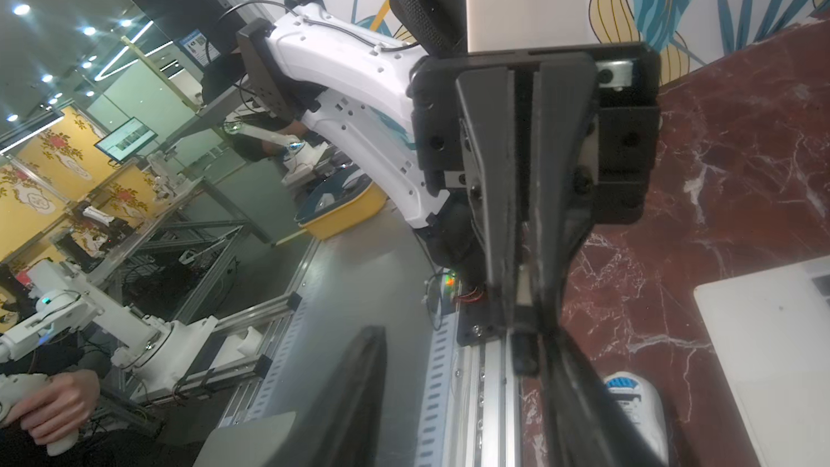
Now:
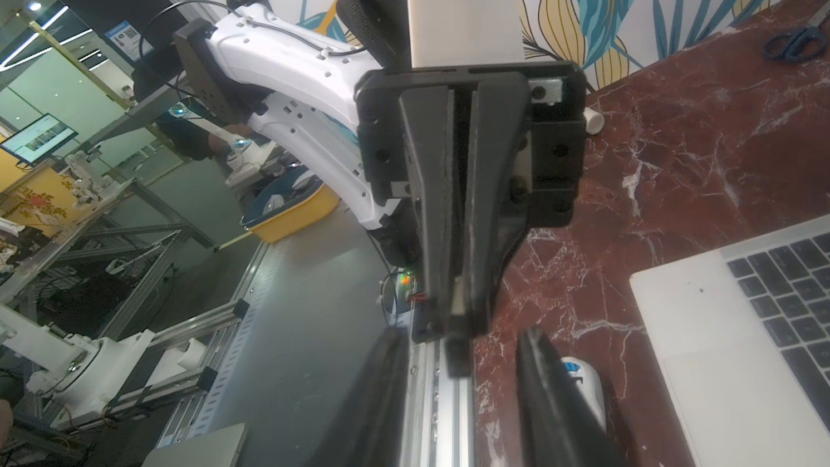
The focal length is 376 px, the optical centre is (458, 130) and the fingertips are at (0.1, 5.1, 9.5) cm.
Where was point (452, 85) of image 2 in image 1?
[512, 66]
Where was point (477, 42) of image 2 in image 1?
[538, 21]
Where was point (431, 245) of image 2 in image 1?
[492, 230]
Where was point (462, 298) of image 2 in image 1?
[528, 288]
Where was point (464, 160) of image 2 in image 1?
[526, 143]
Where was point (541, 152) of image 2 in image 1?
[608, 142]
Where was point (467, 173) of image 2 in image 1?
[530, 157]
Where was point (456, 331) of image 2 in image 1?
[522, 323]
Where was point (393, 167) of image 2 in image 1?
[448, 155]
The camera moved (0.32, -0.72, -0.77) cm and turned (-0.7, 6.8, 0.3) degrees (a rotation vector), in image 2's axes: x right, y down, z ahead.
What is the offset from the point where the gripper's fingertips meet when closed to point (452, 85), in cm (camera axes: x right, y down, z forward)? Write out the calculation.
Same point in image 1: (512, 66)
Lens distortion: small
With the camera's turn undone = (512, 66) rotated by (0.7, -6.8, -0.3) degrees = (467, 62)
Parallax in y = 62 - 85 = -23 px
Pixels from centre = 62 - 130 = -68 px
Depth = (focal length × move down - pixels from centre × move ahead) / parallax = (376 × (-0.72) - (-68) × (-0.77)) / (-23) = (-270.72 - 52.36) / (-23) = -323.08 / (-23) = 14.0 cm
Right of the camera ≈ -0.2 cm
Down from the camera ≈ -1.5 cm
From the fingertips = (right, down, depth) - fingertips = (-0.2, -1.5, 14.0) - (0.1, 5.1, 9.5) = (-0.3, -6.6, 4.5) cm
Between the fingers? no
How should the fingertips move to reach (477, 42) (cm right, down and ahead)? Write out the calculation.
Same point in image 1: (538, 21)
Lens distortion: small
With the camera's turn undone = (538, 21) rotated by (0.7, -6.8, -0.3) degrees = (492, 18)
Parallax in y = 18 - 42 = -24 px
Pixels from centre = 18 - 130 = -112 px
Depth = (focal length × move down - pixels from centre × move ahead) / parallax = (376 × (-0.72) - (-112) × (-0.77)) / (-24) = (-270.72 - 86.24) / (-24) = -356.96 / (-24) = 14.9 cm
Right of the camera ≈ 0.7 cm
Down from the camera ≈ -3.3 cm
From the fingertips = (right, down, depth) - fingertips = (0.7, -3.3, 14.9) - (0.1, 5.1, 9.5) = (0.6, -8.4, 5.4) cm
Between the fingers? no
